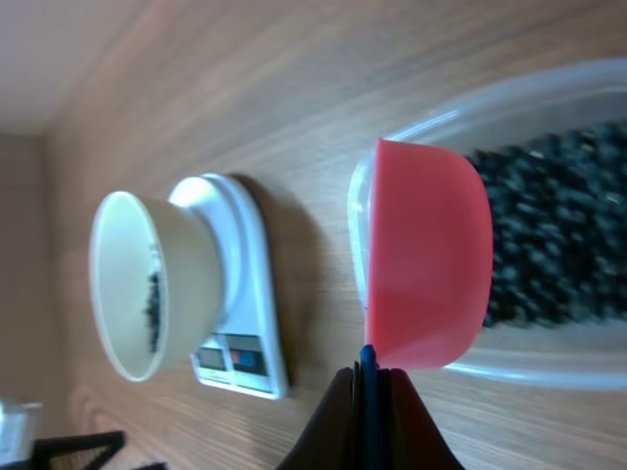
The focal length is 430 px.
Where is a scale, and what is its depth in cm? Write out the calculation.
Location: (237, 359)
Edge pixels: (210, 174), (242, 391)
Apparent span = sqrt((242 - 210)^2 + (391 - 174)^2) = 219 px
Actual span ≈ 21.5 cm
Depth = focal length * actual span / apparent span = 430 * 21.5 / 219 = 42.2 cm
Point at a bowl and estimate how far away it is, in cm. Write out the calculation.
Location: (166, 253)
Edge pixels: (156, 200), (156, 372)
Apparent span = 372 - 200 = 172 px
Actual span ≈ 14.0 cm
Depth = focal length * actual span / apparent span = 430 * 14.0 / 172 = 35.0 cm
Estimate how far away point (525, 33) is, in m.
0.232
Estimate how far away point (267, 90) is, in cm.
38.8
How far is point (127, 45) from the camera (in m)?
0.591
